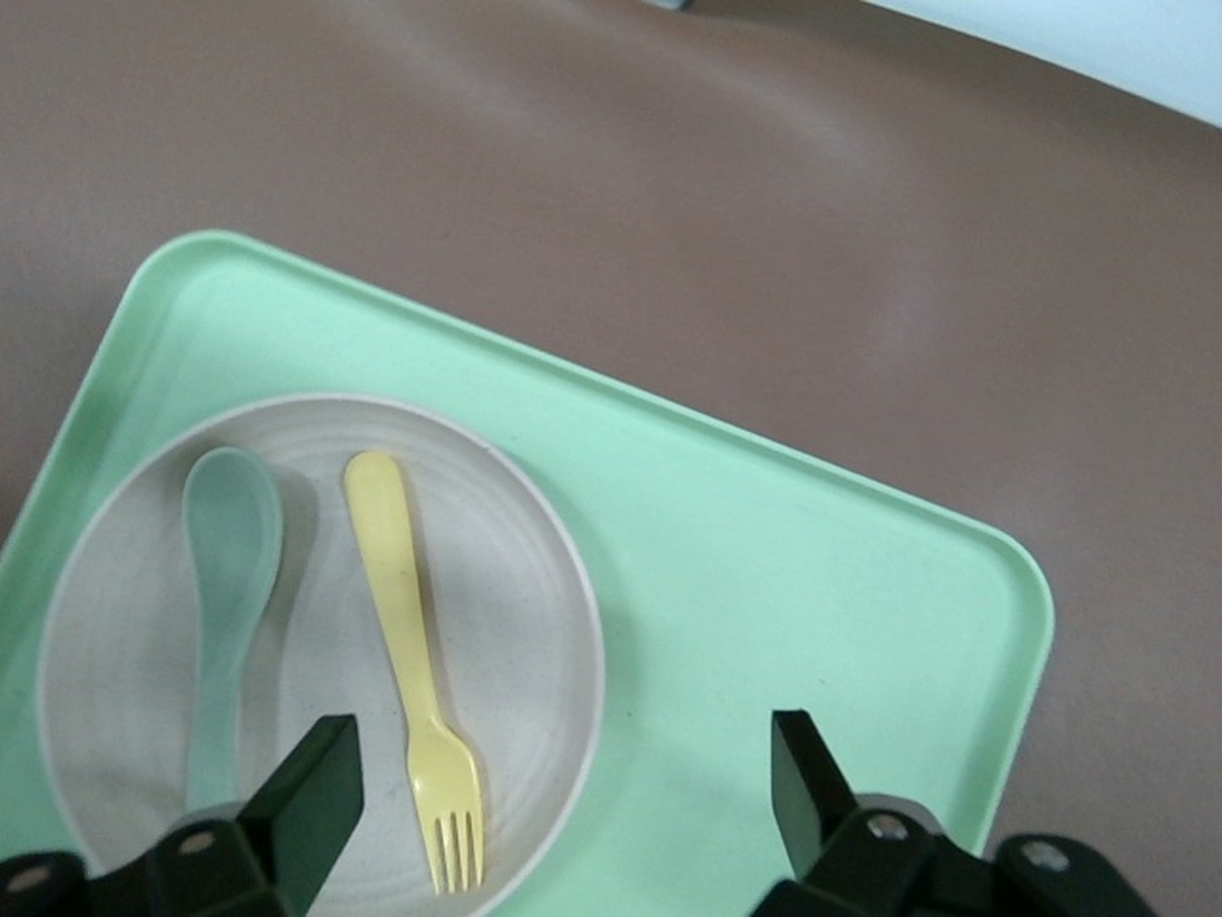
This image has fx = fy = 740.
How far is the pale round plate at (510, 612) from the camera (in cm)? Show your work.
Physical span ≈ 19.6 cm
Edges: (55, 594), (600, 712)
Apparent span = √((600 - 55)² + (712 - 594)²) = 558 px
Depth = focal length × physical span / apparent span = 740 × 19.6 / 558 = 26.0 cm
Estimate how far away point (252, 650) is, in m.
0.270
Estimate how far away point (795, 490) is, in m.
0.288
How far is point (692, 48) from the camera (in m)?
0.310
